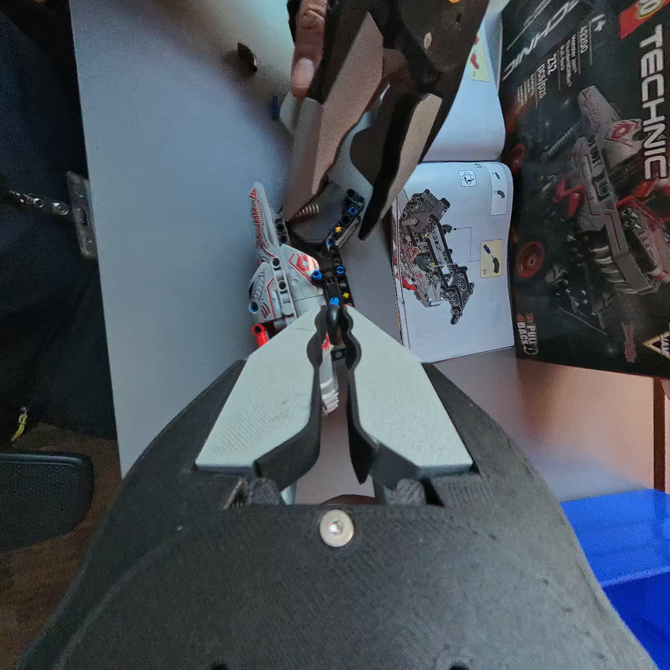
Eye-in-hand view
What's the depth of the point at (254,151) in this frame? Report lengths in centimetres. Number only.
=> 23.5
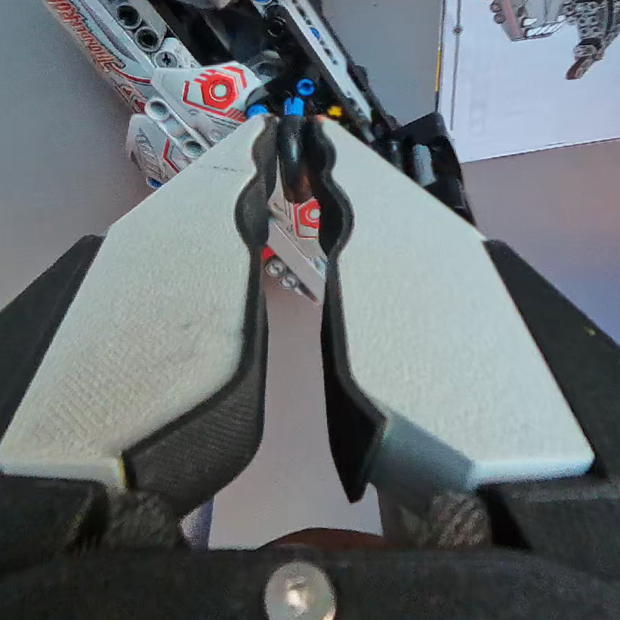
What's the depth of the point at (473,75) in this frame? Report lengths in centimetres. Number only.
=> 23.4
